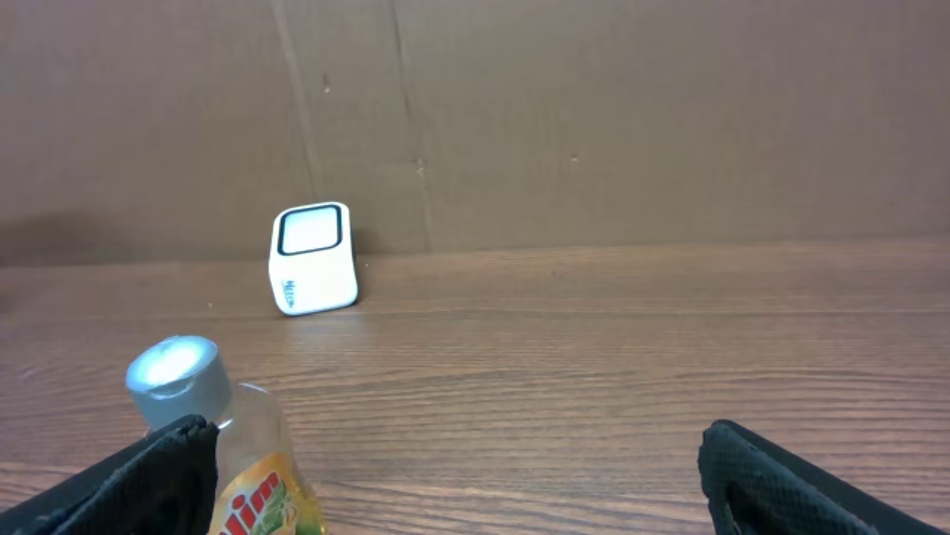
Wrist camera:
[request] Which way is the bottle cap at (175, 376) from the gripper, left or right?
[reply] I'd say left.
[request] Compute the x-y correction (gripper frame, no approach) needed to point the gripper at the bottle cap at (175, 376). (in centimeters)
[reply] Go 11.2 centimeters to the left and 4.2 centimeters down.
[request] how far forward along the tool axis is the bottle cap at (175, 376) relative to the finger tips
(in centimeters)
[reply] 7.4 centimeters ahead.
